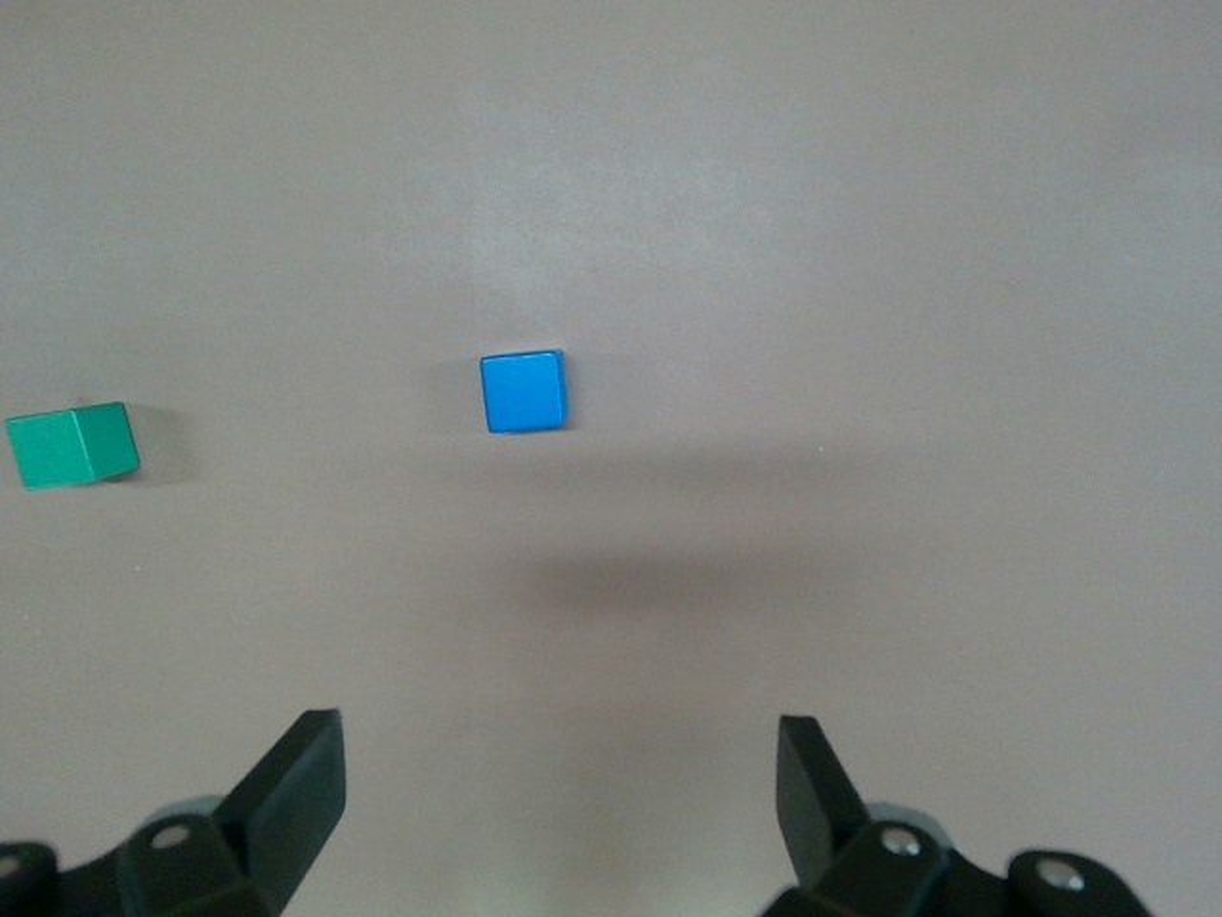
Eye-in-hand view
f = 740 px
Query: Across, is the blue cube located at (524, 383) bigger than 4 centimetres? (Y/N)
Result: Y
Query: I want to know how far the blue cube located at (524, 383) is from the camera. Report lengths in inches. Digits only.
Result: 18.9
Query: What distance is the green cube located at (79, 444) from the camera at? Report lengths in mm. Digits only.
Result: 490
